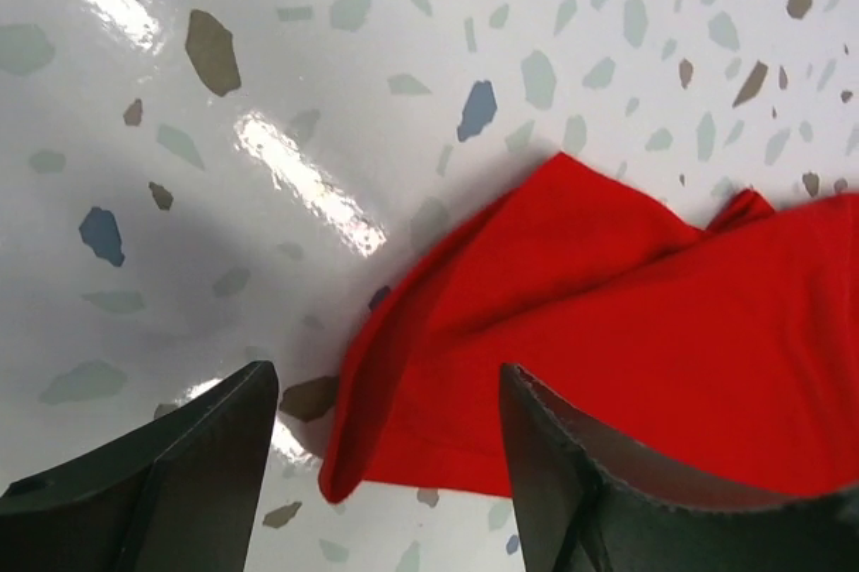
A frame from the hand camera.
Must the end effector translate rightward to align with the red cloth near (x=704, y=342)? Yes
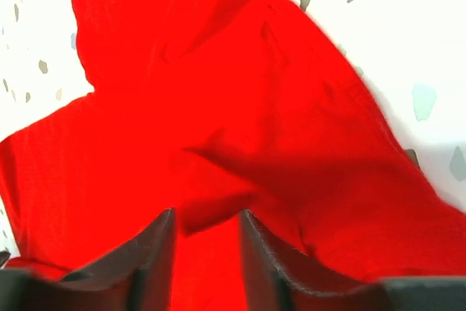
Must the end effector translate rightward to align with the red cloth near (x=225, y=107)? Yes
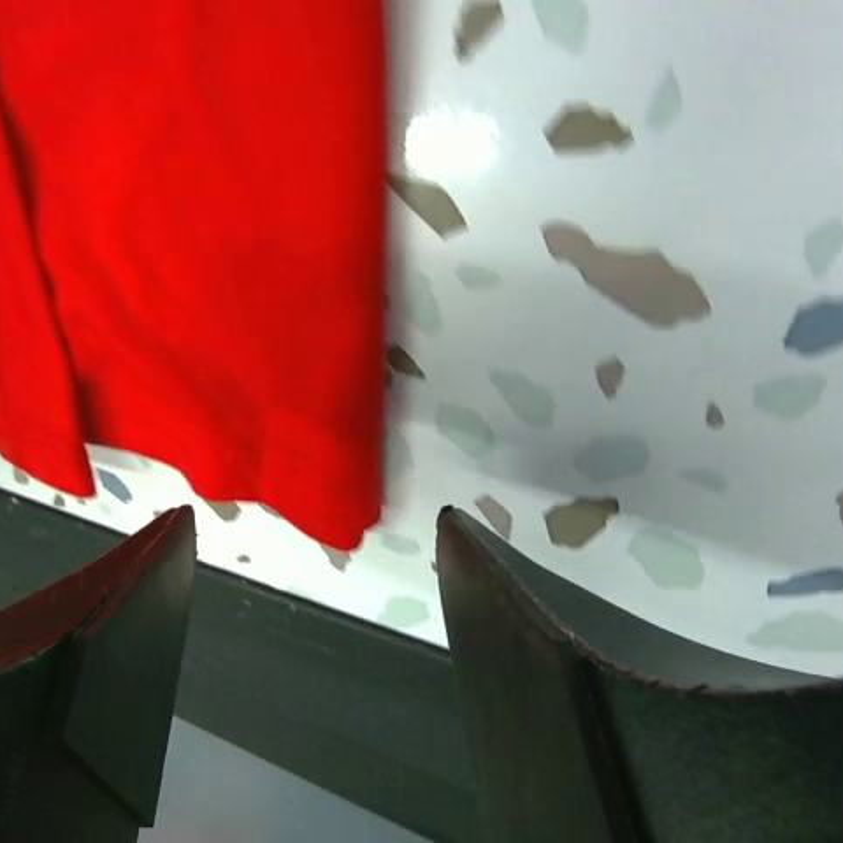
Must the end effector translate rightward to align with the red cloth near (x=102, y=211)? No
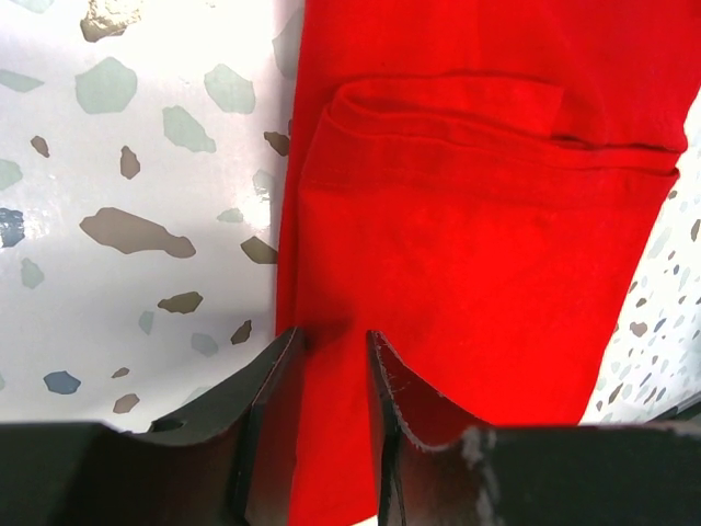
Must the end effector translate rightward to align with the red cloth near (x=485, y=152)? Yes
